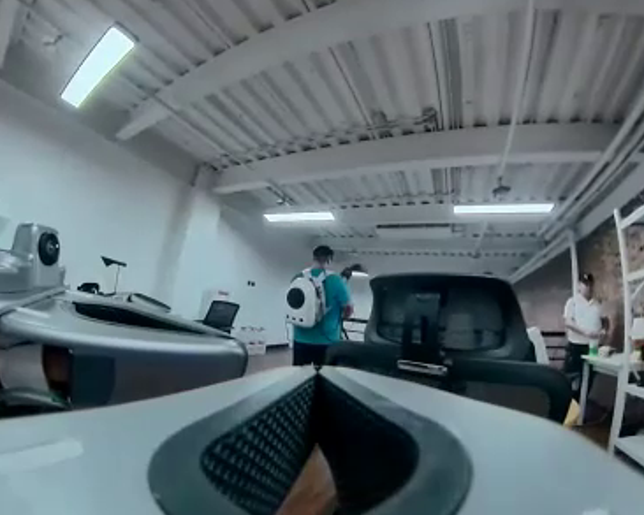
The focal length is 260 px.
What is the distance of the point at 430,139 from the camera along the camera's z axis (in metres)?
2.583

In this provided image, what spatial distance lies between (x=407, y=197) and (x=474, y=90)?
94.78 inches

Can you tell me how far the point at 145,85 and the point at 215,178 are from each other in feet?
6.352

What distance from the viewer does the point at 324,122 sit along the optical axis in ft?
8.878

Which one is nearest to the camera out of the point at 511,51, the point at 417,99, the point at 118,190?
the point at 511,51

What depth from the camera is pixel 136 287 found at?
3312 mm

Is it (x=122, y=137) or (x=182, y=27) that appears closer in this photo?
(x=182, y=27)

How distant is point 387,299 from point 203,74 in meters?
2.503

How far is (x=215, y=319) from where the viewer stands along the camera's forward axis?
371.7 centimetres

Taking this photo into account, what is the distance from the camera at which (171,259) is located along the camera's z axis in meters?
3.709

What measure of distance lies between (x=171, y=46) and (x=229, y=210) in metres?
3.087

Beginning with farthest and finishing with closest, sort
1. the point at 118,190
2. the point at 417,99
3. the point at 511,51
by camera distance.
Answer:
1. the point at 118,190
2. the point at 417,99
3. the point at 511,51

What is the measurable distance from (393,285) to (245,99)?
274.0 cm

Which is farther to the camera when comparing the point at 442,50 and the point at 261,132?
the point at 261,132

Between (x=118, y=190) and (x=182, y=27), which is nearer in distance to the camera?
(x=182, y=27)

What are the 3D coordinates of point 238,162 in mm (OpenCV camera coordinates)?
(-1292, -1451, 3821)

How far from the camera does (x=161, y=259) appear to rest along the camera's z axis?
362.2 cm

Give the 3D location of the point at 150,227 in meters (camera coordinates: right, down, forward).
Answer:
(-2.479, -0.401, 3.433)

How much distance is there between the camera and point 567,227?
3493 mm

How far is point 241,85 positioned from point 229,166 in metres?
1.839

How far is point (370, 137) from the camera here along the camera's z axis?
2889 mm

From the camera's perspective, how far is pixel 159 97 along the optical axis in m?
2.280

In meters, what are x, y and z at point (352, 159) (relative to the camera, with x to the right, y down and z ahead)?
(0.363, -1.153, 2.965)
